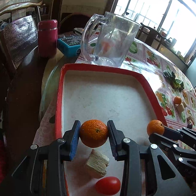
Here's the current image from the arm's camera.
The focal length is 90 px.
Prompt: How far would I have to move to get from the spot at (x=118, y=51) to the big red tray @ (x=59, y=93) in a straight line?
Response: approx. 16.0 cm

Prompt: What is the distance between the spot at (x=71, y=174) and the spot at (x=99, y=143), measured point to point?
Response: approx. 6.7 cm

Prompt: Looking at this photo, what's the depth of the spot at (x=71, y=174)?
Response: approx. 9.3 cm

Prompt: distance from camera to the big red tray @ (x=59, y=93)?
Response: approx. 13.6 cm

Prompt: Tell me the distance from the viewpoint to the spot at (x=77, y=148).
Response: approx. 12.1 cm

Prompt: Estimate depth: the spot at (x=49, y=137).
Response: approx. 11.8 cm

